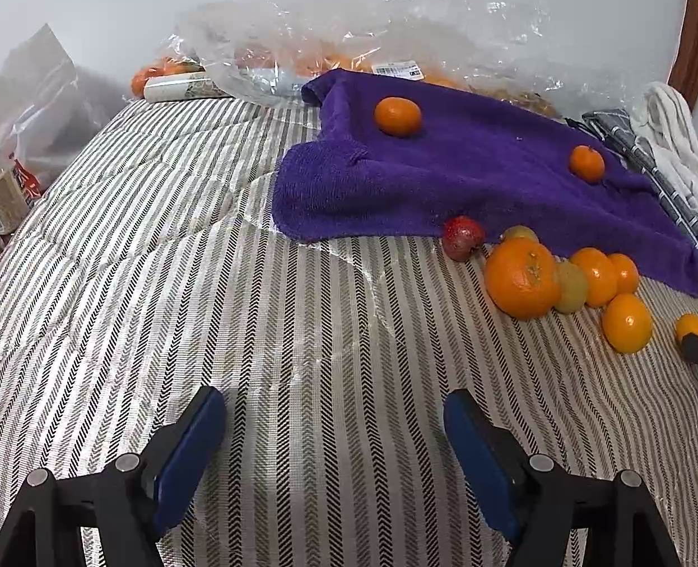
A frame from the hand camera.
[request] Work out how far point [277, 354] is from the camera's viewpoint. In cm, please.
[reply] 13.1 cm.
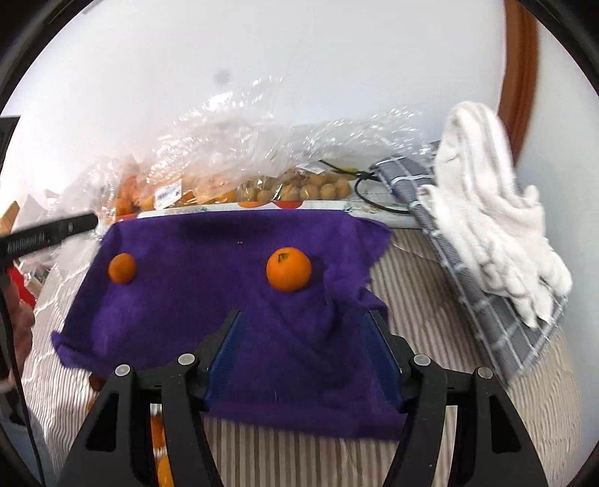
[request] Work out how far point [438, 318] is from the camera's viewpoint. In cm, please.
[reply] 20.0 cm.
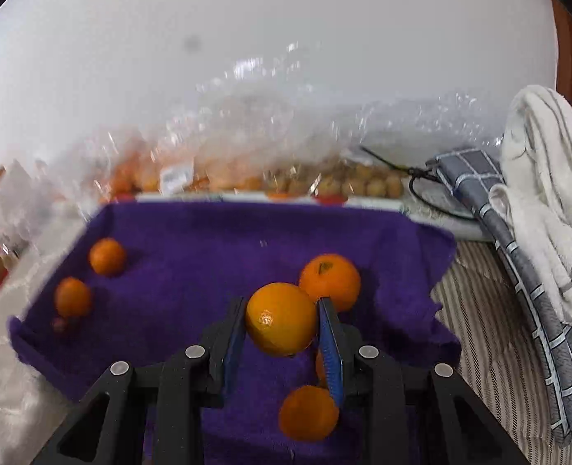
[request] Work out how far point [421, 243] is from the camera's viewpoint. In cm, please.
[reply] 17.9 cm.
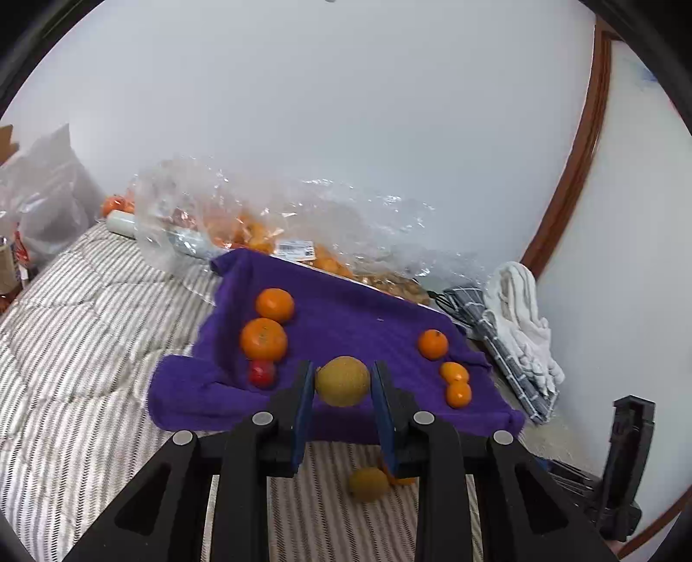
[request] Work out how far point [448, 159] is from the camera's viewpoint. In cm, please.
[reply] 45.1 cm.
